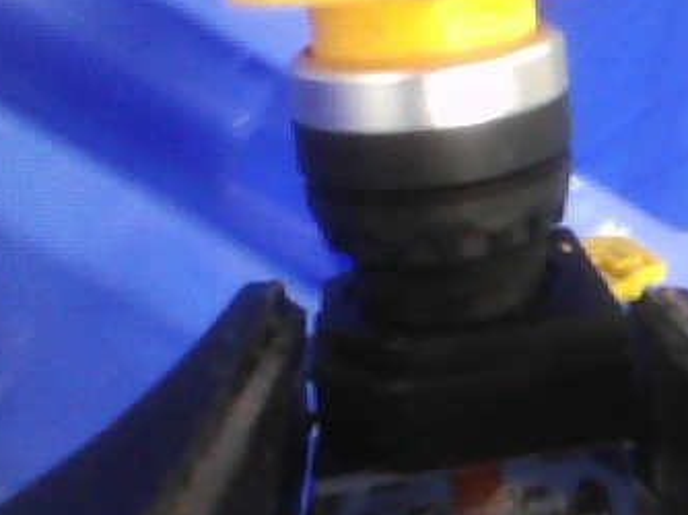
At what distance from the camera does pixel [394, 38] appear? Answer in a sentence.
It's roughly 9.4 centimetres from the lens.
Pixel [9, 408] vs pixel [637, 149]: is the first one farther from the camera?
Nope.
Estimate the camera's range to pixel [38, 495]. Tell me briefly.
Around 8.1 centimetres.
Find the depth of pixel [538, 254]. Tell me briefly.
10.7 centimetres from the camera.
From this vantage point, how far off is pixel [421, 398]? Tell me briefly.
Close to 10.3 centimetres.
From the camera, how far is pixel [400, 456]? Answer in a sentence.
It's roughly 10.6 centimetres from the lens.
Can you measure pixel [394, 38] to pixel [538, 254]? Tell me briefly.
2.9 centimetres or so.
